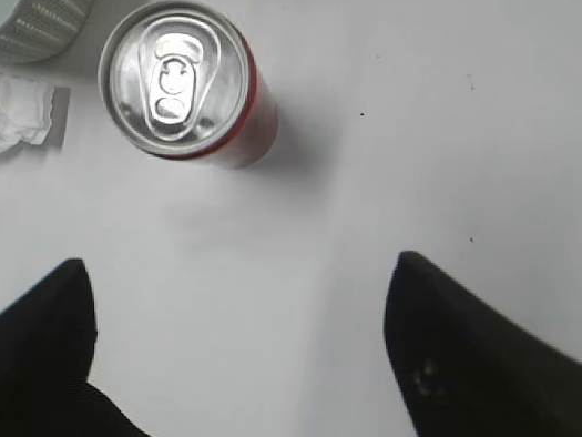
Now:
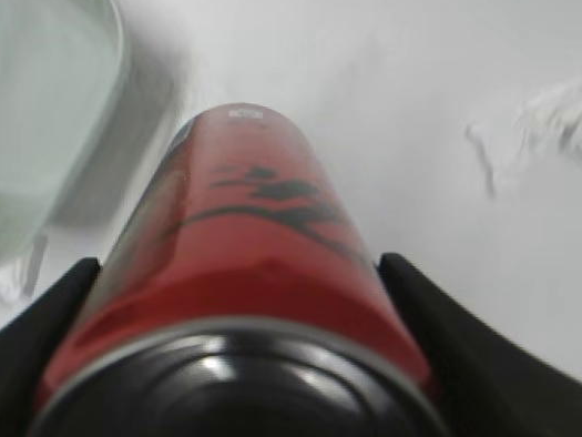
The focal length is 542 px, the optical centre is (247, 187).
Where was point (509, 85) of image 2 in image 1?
out of view
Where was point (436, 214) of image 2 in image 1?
[464, 10]
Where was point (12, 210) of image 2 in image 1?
[40, 80]
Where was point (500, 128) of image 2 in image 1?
out of view
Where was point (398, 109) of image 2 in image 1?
out of view
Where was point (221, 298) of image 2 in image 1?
moved
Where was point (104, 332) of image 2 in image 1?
on the gripper
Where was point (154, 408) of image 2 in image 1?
moved
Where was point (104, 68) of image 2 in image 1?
out of view
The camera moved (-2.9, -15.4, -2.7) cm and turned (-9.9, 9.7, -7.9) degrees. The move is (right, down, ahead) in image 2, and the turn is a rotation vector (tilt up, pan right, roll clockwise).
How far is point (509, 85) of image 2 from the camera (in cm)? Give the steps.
Same point in image 1: out of view, so can't triangulate
Estimated depth ≈ 31.5 cm
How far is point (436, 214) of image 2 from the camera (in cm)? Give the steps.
Same point in image 1: (464, 10)
Lens distortion: small
Corrected for the turn = (464, 10) rotated by (9.9, -9.7, 7.9) degrees = (403, -60)
Parallax in y = -60 - 214 = -274 px
Pixels from centre = -60 - 187 = -247 px
Depth = (focal length · move down - pixels from centre · move ahead) / parallax = (542 · (-15.4) - (-247) · (-2.7)) / (-274) = (-8346.8 - 666.9) / (-274) = -9013.7 / (-274) = 32.9 cm
